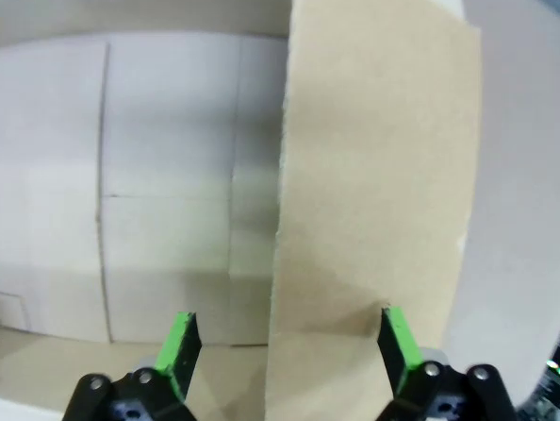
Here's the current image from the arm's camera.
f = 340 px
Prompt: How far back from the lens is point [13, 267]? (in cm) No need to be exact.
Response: 23 cm

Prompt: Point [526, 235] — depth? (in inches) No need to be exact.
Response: 13 in

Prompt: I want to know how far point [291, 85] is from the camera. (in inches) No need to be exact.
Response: 4 in

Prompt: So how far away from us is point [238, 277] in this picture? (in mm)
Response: 261 mm

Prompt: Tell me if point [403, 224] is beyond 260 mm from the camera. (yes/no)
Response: no

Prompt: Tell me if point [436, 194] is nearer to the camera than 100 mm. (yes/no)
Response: no

